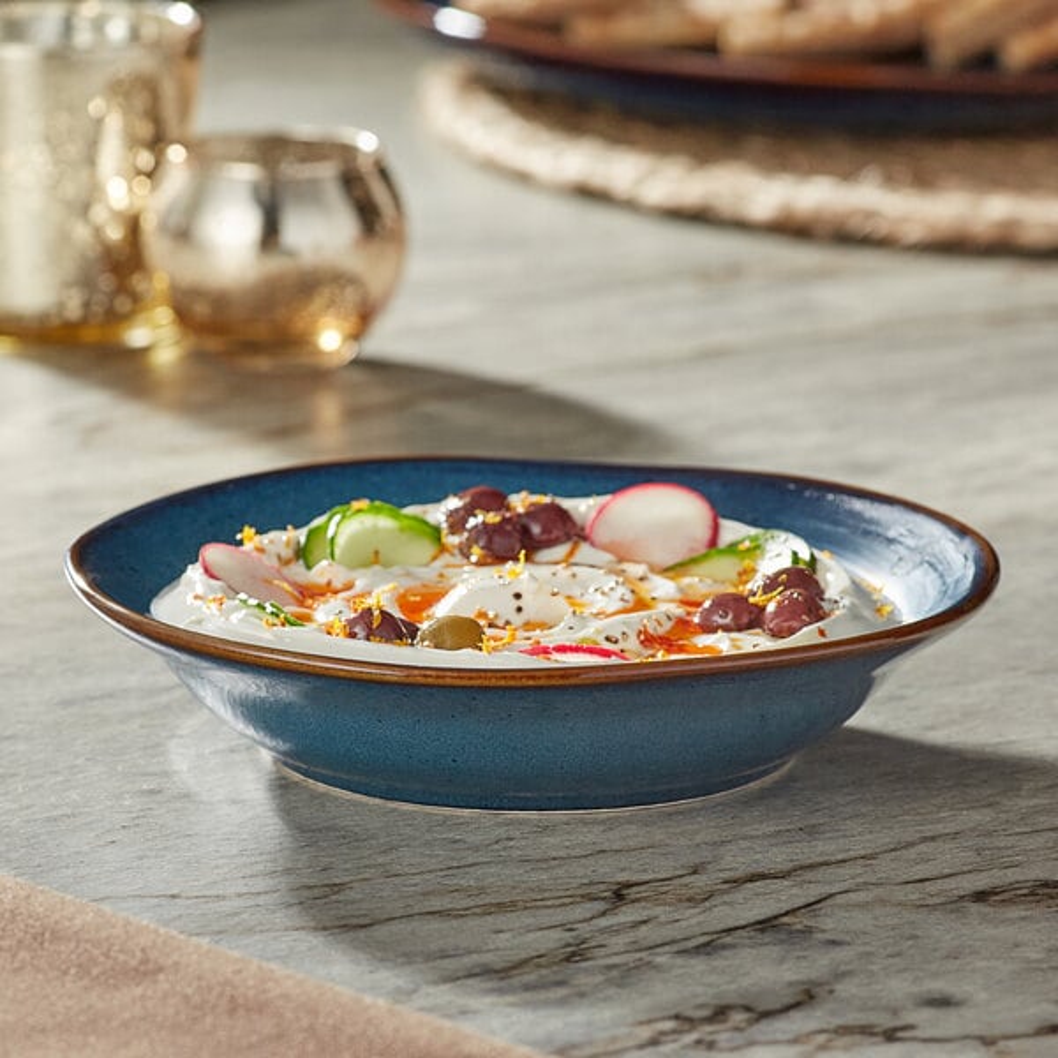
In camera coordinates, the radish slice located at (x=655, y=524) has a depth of 81.6 cm.
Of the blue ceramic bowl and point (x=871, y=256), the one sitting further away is point (x=871, y=256).
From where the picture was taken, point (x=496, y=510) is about 82.3 cm away.
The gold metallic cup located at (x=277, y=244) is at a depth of 115.9 cm.
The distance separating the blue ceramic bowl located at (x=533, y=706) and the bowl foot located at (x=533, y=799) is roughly 4.1 cm.
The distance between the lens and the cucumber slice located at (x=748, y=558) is 80.9 cm.
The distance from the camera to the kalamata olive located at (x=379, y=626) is 75.3 cm.
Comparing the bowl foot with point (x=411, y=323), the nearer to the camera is the bowl foot.
